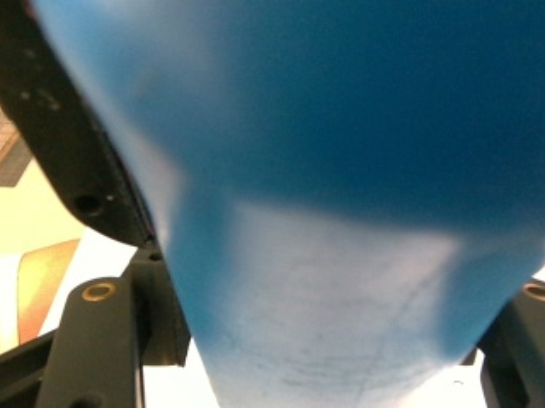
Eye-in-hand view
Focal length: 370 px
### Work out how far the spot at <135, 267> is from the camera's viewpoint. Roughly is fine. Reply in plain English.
The distance from the camera to the spot at <135, 267> is 8 centimetres.

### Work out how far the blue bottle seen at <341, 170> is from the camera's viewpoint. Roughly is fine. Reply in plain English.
The distance from the camera to the blue bottle seen at <341, 170> is 4 centimetres.

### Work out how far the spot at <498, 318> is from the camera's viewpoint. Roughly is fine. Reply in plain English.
The distance from the camera to the spot at <498, 318> is 7 centimetres.

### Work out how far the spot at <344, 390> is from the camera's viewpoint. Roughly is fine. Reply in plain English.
The distance from the camera to the spot at <344, 390> is 8 centimetres.

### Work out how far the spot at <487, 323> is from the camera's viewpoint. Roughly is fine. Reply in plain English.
The distance from the camera to the spot at <487, 323> is 7 centimetres.

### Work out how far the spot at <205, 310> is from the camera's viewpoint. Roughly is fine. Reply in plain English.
The distance from the camera to the spot at <205, 310> is 7 centimetres.

